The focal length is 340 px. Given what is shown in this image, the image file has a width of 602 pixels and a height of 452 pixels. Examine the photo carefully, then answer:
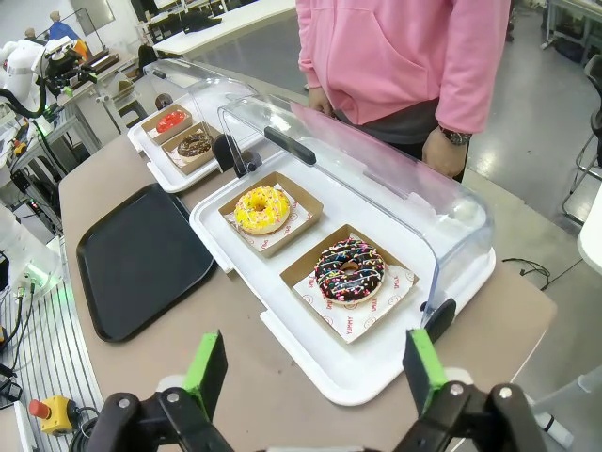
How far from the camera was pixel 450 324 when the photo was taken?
0.376 m

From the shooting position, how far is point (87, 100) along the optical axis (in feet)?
6.663

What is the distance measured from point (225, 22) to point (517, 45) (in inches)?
107.13

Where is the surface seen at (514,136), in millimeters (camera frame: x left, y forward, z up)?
(-1287, 1707, 584)

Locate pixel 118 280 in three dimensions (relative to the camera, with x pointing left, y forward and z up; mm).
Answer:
(350, 579, -90)

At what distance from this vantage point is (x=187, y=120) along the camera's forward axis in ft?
2.800

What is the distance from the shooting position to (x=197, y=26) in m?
2.042

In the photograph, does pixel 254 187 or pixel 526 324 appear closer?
pixel 526 324

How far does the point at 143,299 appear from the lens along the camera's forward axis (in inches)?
21.04

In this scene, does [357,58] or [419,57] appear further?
[357,58]

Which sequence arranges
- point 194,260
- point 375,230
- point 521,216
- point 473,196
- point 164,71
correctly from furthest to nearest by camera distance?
point 521,216
point 164,71
point 194,260
point 375,230
point 473,196

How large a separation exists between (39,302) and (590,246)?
132.7cm

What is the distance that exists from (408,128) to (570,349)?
3.551 feet

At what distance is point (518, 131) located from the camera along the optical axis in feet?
5.667

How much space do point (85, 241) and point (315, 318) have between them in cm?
57.6

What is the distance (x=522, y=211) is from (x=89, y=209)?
172.4 cm

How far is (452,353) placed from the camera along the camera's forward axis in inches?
14.63

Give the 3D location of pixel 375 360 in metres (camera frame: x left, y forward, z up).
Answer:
(-0.091, 0.388, -0.155)

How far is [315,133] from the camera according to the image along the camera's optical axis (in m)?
0.408

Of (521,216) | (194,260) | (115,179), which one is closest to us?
(194,260)

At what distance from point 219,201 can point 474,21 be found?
548mm

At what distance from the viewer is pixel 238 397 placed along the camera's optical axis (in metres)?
0.398

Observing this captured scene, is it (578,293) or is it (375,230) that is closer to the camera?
(375,230)
